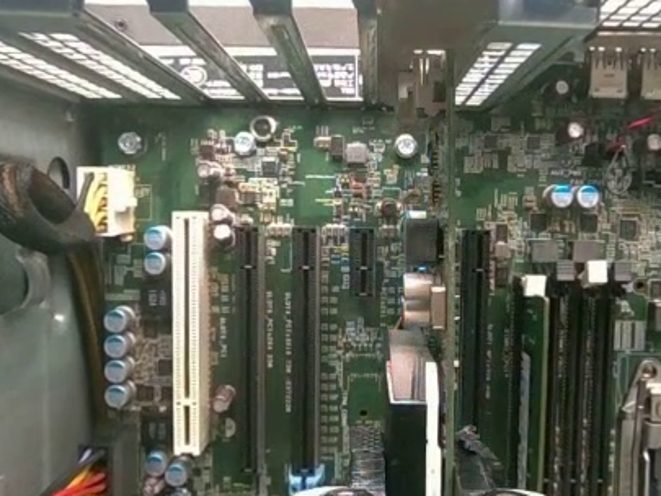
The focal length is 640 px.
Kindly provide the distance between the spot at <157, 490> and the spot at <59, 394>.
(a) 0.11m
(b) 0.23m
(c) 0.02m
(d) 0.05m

d

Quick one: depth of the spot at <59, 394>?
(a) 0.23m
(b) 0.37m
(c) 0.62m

a

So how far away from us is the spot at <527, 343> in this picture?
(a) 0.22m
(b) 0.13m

a

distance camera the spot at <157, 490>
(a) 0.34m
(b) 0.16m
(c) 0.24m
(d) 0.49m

c

